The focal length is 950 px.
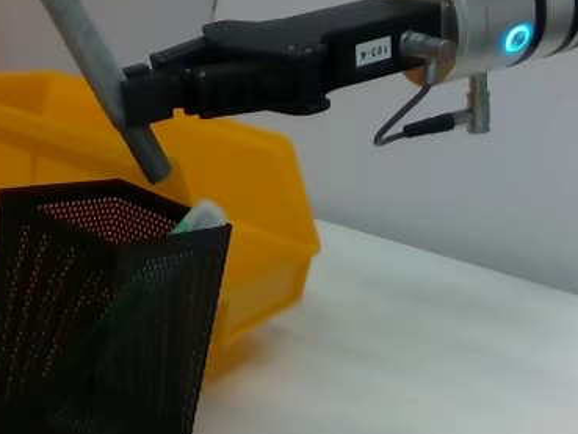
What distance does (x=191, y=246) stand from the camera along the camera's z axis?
0.382 metres

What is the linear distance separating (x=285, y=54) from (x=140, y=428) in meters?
0.168

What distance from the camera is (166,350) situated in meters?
0.393

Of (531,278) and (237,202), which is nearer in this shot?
(237,202)

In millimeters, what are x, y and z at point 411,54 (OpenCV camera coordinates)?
(52, -70, 421)

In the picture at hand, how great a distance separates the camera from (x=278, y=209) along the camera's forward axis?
0.583m

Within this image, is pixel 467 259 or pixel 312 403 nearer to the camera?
pixel 312 403

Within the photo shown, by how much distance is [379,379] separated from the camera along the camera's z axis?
56.3cm

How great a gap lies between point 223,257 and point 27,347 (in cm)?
8.9

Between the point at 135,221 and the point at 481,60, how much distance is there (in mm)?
170

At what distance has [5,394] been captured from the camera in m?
0.396

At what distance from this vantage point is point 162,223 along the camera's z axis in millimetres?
427

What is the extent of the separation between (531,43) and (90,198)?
0.683ft

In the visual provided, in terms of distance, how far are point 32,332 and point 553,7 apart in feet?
0.863

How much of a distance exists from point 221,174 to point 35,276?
0.231 meters

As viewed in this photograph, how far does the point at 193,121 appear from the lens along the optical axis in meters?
0.596

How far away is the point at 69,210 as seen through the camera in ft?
1.386

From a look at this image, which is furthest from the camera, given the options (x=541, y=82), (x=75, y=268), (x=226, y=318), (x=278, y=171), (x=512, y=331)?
(x=541, y=82)

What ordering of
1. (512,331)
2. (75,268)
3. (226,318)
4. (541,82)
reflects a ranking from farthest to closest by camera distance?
1. (541,82)
2. (512,331)
3. (226,318)
4. (75,268)

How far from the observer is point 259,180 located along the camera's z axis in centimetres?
58.4

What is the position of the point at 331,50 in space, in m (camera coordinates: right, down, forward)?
(0.017, -0.070, 0.409)

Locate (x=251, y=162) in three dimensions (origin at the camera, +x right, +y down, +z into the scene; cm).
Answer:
(-2.3, -3.4, 58.4)

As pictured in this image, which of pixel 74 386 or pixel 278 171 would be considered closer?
pixel 74 386
